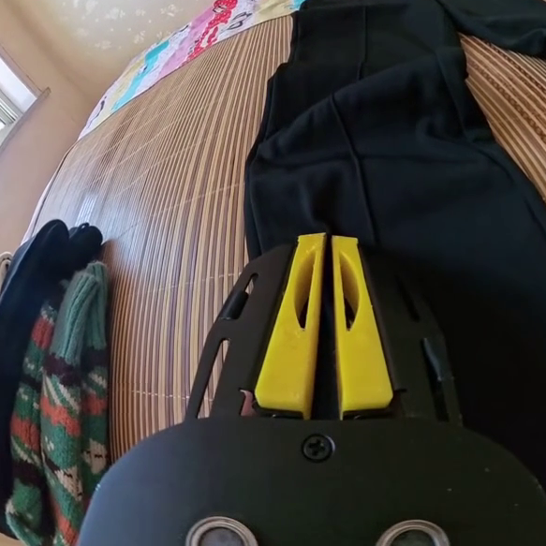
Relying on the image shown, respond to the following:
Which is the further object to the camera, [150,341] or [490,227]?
[150,341]

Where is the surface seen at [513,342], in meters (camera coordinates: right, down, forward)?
(0.165, 0.056, 0.132)

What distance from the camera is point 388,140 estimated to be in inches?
9.33

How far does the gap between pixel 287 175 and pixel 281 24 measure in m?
0.665

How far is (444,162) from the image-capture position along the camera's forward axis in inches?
7.89

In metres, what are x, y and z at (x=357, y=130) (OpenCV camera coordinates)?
(0.089, -0.157, 0.254)

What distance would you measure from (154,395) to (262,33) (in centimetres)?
88.2

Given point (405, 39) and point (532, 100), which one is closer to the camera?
point (532, 100)

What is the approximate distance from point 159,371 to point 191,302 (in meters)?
0.090

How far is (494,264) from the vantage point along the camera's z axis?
0.154 m

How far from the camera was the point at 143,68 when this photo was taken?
1.151m

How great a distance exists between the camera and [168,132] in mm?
519

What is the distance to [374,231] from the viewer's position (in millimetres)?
216

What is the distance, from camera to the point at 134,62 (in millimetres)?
1401

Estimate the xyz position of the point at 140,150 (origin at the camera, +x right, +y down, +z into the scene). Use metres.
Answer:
(-0.339, -0.283, 0.571)

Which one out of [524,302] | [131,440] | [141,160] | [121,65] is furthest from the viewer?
[121,65]

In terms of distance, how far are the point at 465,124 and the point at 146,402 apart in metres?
0.472

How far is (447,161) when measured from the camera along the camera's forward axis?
0.654 feet

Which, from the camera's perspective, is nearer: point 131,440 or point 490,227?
point 490,227

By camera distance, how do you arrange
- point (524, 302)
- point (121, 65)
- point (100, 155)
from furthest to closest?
point (121, 65) > point (100, 155) > point (524, 302)

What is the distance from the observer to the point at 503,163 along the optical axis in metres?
0.166

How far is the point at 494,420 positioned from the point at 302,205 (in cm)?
24.9

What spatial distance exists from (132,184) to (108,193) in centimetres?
12.5
